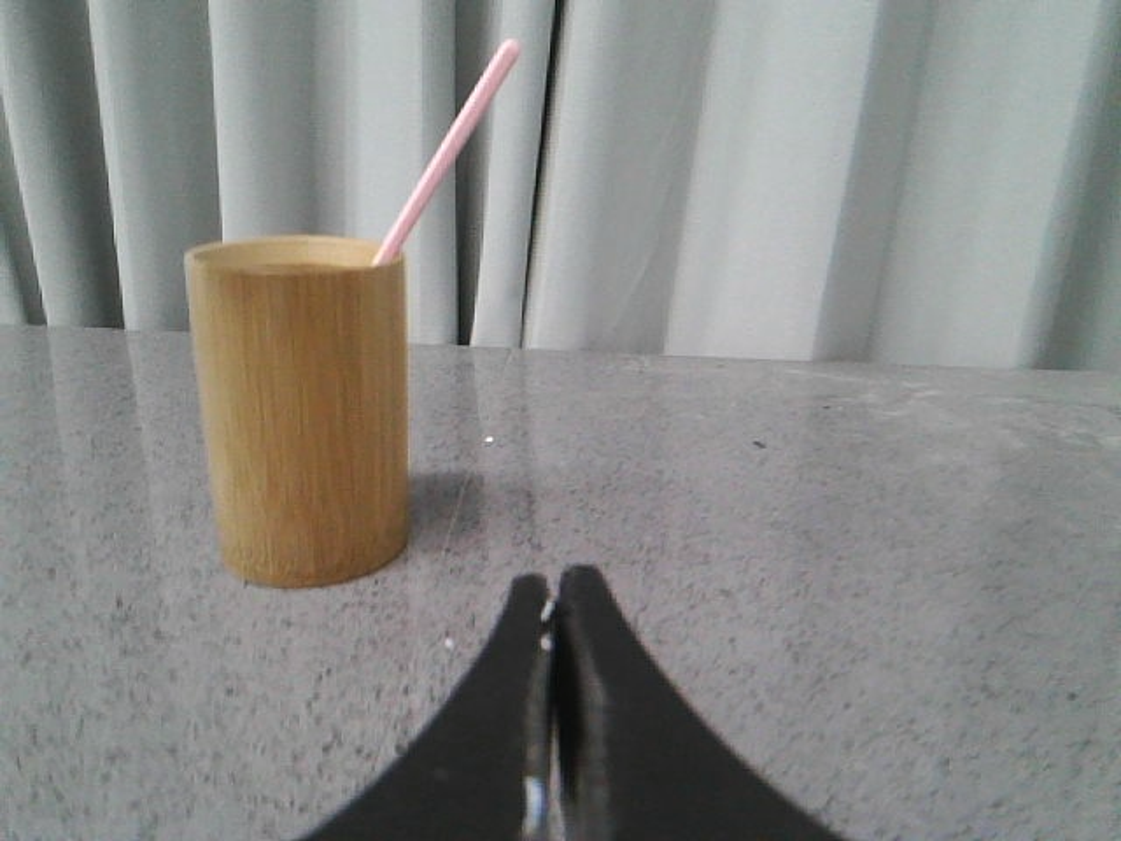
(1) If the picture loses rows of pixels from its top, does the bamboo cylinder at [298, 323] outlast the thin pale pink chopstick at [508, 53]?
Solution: yes
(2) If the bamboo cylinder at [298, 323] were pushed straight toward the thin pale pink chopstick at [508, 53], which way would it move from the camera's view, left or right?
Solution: right
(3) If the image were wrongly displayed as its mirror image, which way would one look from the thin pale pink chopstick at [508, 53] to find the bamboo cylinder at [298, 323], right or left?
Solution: right
